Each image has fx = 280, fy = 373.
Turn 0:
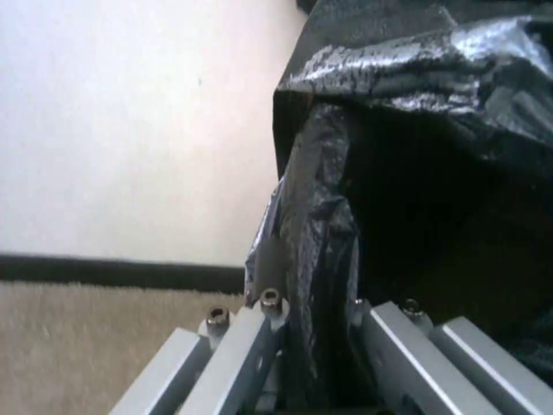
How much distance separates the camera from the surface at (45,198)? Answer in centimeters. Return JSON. {"result_cm": 43.8}
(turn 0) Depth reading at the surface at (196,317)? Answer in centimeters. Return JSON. {"result_cm": 54.0}
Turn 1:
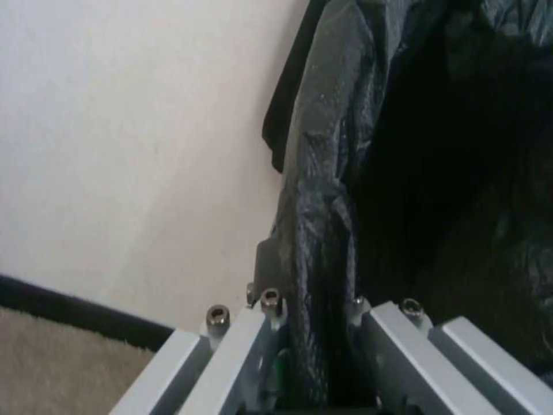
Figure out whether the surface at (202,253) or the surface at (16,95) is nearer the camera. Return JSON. {"result": "surface at (16,95)"}
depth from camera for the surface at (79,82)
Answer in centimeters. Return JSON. {"result_cm": 31.8}
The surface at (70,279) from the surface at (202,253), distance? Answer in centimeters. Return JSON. {"result_cm": 23.0}
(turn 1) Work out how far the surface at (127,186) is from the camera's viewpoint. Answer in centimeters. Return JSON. {"result_cm": 39.2}
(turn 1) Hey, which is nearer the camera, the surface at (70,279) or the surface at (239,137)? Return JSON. {"result": "surface at (239,137)"}
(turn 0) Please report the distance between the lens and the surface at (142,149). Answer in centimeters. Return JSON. {"result_cm": 41.2}
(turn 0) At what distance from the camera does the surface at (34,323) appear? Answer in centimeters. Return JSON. {"result_cm": 49.3}
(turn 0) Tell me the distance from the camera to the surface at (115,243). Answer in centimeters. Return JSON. {"result_cm": 50.3}
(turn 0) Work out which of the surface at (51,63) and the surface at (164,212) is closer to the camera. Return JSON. {"result": "surface at (51,63)"}
